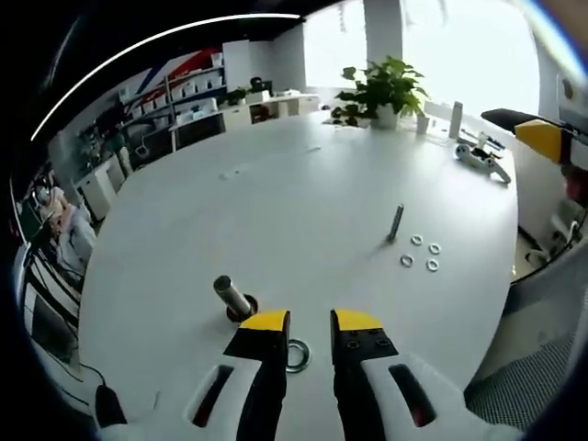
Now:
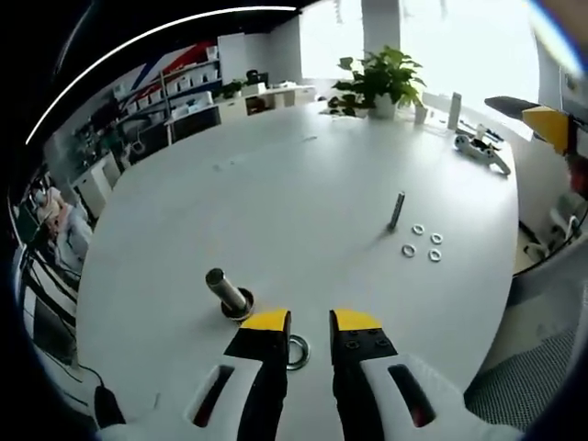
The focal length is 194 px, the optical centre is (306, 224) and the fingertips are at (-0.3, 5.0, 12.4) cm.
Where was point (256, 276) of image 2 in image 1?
[261, 283]
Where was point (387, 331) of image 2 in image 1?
[387, 332]
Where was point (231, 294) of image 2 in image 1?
[236, 300]
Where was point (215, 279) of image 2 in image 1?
[223, 286]
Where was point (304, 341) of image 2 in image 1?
[305, 345]
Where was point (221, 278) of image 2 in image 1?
[229, 285]
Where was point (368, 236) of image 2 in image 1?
[369, 245]
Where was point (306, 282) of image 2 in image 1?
[309, 289]
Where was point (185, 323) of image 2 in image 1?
[189, 328]
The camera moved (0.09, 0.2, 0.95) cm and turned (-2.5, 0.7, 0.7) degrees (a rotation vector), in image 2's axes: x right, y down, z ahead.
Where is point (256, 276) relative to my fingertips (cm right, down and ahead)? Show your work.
Same point in image 1: (261, 283)
Lens distortion: small
Without the rotation = (261, 283) rotated by (2.5, -0.7, -0.7) degrees = (260, 275)
Shift in x = 260 - 256 = 4 px, too small to triangulate
Depth: about 21.0 cm
Right of the camera: about -5.7 cm
Down from the camera: about 5.9 cm
From the fingertips = (right, down, depth) - fingertips = (-5.7, 5.9, 21.0) - (-0.3, 5.0, 12.4) = (-5.4, 0.9, 8.6) cm
If I closed now, would that point be between the fingertips? no
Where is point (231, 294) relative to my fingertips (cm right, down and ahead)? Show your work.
Same point in image 1: (236, 300)
Lens distortion: small
Without the rotation = (236, 300) rotated by (2.5, -0.7, -0.7) degrees = (235, 292)
Shift in x = 235 - 231 = 4 px, too small to triangulate
Depth: about 14.9 cm
Right of the camera: about -6.5 cm
Down from the camera: about 6.0 cm
From the fingertips = (right, down, depth) - fingertips = (-6.5, 6.0, 14.9) - (-0.3, 5.0, 12.4) = (-6.2, 1.0, 2.5) cm
If I closed now, would that point be between the fingertips? no
